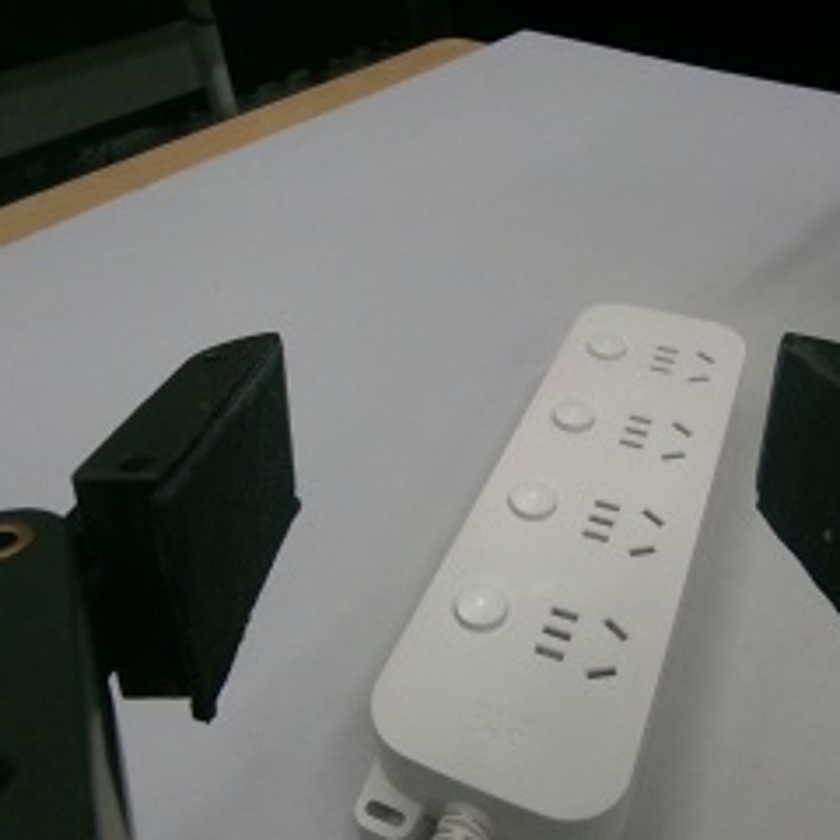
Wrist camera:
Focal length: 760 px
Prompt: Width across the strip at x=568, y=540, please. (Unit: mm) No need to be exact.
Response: About 67 millimeters.

